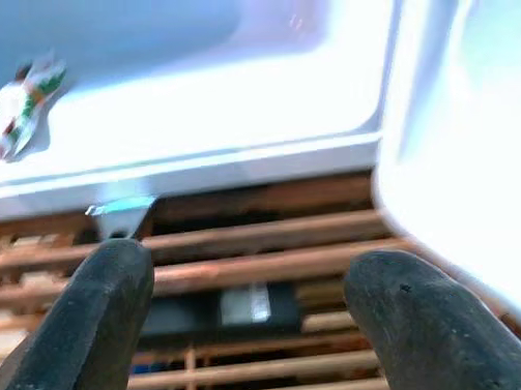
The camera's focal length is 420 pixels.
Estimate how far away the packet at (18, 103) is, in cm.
30.9
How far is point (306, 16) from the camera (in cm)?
32.4
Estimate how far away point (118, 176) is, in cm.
26.6
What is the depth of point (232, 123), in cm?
27.4
